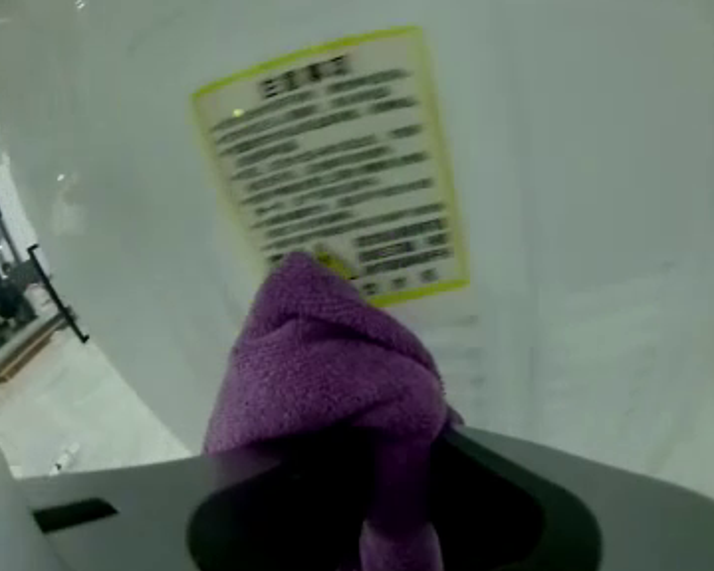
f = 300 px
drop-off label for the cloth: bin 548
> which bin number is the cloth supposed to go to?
bin 548
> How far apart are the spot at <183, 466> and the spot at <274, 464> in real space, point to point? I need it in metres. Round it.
About 0.02 m.
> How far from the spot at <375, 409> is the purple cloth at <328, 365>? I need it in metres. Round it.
My estimate is 0.02 m.
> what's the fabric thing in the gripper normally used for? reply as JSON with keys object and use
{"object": "cloth", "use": "wiping and drying surfaces"}
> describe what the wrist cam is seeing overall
A gripper is holding a bunched-up purple cloth in front of a large, pale, glossy surface. A printed notice with a yellow-green border is stuck on that surface, but its text is too blurry to read. At the left edge there's a bit of light floor and some dark items in the background.
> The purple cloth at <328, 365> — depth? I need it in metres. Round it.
0.10 m or so.
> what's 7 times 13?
91
